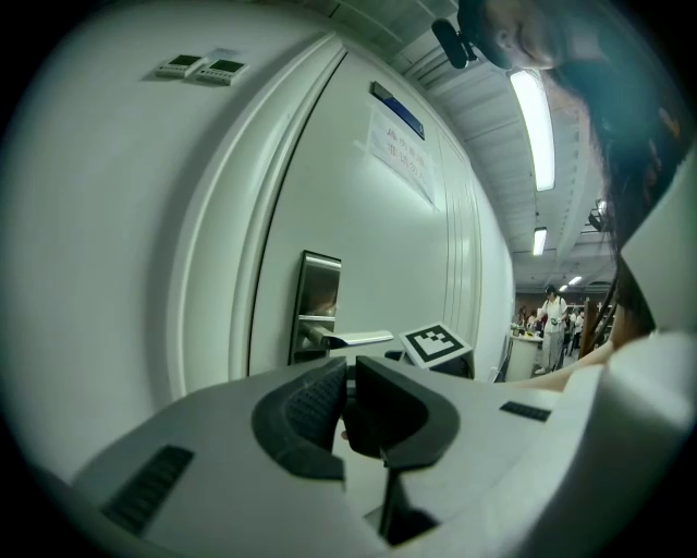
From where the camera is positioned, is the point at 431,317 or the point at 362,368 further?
the point at 431,317

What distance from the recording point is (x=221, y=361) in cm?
17.7

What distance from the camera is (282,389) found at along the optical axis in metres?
0.06

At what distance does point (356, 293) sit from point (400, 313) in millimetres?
144

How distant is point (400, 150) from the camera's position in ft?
1.37

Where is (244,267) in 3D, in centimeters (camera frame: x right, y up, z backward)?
(-14.7, 1.4, -20.6)

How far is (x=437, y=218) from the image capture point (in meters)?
0.52

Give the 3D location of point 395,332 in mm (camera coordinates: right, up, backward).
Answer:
(111, -133, -377)

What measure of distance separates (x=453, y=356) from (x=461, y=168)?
114.3 cm

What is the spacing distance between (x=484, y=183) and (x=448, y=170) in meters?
1.17

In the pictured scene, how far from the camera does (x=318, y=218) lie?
27.3 cm

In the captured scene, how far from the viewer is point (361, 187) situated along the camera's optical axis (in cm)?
32.8

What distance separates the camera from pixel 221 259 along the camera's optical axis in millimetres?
182

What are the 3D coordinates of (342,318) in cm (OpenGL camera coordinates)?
(-1.4, -7.5, -29.5)

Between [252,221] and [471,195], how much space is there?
45.07 inches

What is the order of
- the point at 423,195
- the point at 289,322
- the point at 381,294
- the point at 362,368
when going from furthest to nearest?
the point at 423,195
the point at 381,294
the point at 289,322
the point at 362,368

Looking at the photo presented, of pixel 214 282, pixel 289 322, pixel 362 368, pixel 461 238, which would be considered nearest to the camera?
pixel 362 368

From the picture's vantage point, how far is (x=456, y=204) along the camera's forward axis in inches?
25.69

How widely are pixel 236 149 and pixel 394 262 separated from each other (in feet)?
1.22

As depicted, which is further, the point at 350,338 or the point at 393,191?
the point at 393,191

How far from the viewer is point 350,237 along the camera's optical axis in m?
0.31

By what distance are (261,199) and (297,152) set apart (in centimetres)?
12.2

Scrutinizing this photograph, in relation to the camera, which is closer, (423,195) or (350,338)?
(350,338)
